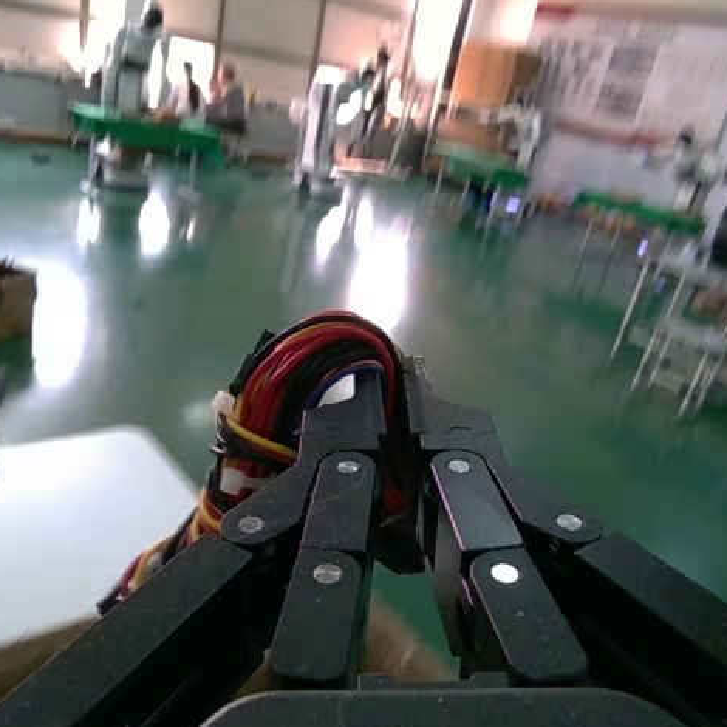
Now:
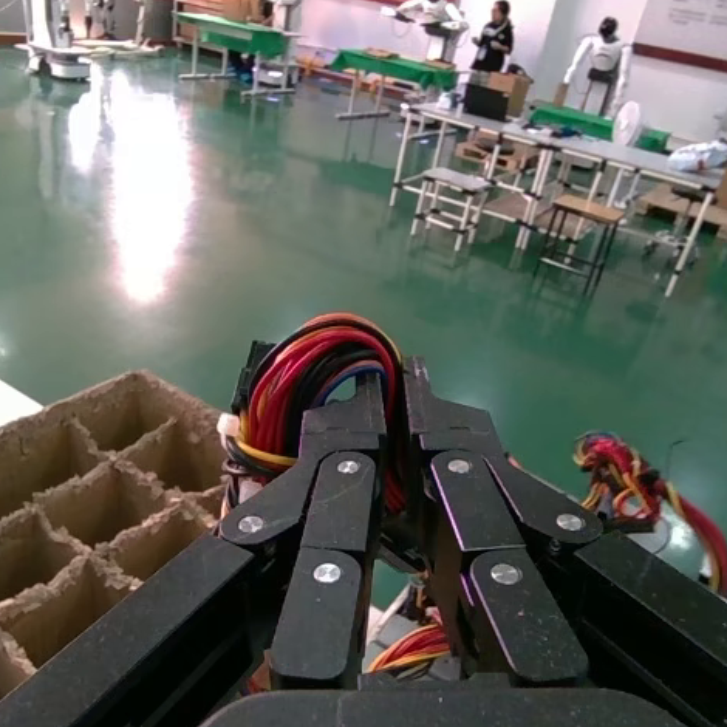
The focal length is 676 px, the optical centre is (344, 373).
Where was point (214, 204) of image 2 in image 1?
[431, 321]
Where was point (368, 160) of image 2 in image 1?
[595, 300]
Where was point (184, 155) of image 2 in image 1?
[412, 272]
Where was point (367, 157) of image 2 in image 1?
[594, 297]
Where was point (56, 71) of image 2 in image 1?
[313, 189]
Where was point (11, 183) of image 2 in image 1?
[255, 284]
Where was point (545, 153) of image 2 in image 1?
out of view
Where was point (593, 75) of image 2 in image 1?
out of view
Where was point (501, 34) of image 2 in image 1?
out of view
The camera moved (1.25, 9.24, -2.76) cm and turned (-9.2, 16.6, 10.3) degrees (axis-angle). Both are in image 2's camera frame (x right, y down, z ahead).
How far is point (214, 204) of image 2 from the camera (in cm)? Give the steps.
Same point in image 1: (431, 321)
Lens distortion: small
With the camera's turn undone = (431, 321) rotated by (9.2, -16.6, -10.3) degrees = (213, 211)
Disparity in y = 211 - 204 = 7 px, too small to triangulate
Depth ~ 451.1 cm
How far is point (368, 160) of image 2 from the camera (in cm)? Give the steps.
Same point in image 1: (595, 300)
Lens distortion: small
With the camera's turn undone = (595, 300) rotated by (9.2, -16.6, -10.3) degrees = (368, 169)
Disparity in y = 169 - 160 = 9 px, too small to triangulate
Depth ~ 636.4 cm
